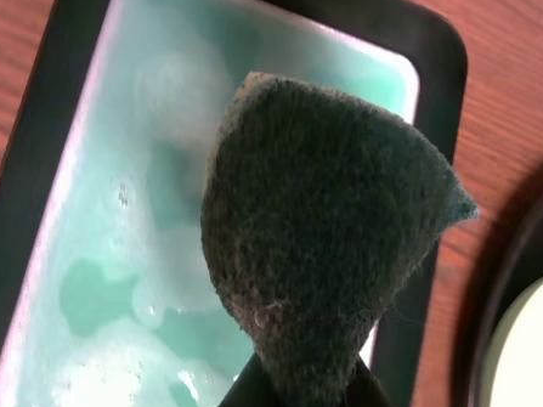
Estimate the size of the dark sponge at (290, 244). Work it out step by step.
Real size ~ 4.9 cm
Opposite edges: (236, 321), (386, 111)
Size in pixels = sqrt((386 - 236)**2 + (321 - 111)**2) = 258 px
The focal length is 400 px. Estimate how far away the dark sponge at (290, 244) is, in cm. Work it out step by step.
Depth = focal length * real size / size in pixels = 400 * 4.9 / 258 = 7.6 cm
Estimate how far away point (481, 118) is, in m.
0.257
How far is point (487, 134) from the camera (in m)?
0.257
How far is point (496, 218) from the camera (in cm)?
25.6
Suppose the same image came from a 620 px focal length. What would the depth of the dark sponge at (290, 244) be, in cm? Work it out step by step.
Depth = focal length * real size / size in pixels = 620 * 4.9 / 258 = 11.8 cm
